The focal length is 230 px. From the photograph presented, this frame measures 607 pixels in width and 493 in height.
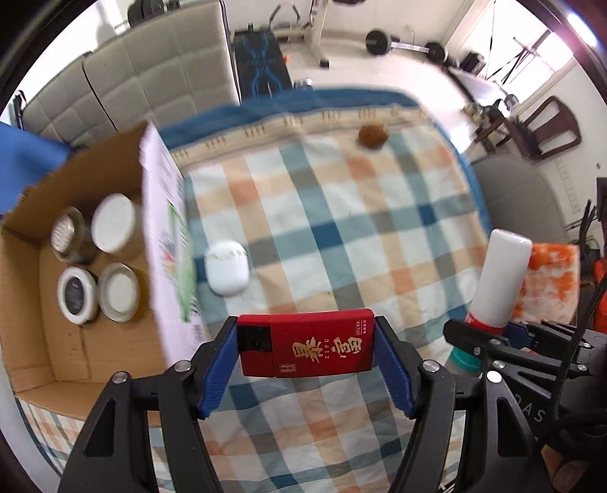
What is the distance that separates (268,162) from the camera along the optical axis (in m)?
0.27

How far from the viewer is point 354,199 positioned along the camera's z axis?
272 millimetres

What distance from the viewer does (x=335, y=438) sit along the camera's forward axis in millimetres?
217

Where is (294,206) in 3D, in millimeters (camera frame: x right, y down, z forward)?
(-11, -60, 264)

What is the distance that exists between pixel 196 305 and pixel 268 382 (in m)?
0.11

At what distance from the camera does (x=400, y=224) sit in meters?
0.27

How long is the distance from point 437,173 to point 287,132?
0.21 metres

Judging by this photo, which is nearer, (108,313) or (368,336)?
(368,336)

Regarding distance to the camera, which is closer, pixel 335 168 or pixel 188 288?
pixel 188 288

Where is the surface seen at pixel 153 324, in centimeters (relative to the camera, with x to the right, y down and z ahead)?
(-17.3, 7.6, 21.9)

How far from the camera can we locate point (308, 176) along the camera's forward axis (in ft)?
0.89

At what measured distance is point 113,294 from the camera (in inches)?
7.83

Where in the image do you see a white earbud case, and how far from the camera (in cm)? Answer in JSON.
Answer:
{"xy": [227, 267], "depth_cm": 23.8}

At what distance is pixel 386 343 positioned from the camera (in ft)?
0.29

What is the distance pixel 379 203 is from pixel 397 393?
0.24 meters

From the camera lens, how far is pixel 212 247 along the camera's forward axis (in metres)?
0.24

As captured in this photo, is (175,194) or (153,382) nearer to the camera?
(153,382)

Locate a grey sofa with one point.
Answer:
(133, 76)

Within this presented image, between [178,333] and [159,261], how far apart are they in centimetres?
6.0

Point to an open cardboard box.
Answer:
(34,341)

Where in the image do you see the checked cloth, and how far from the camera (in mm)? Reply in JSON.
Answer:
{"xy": [342, 228], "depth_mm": 266}
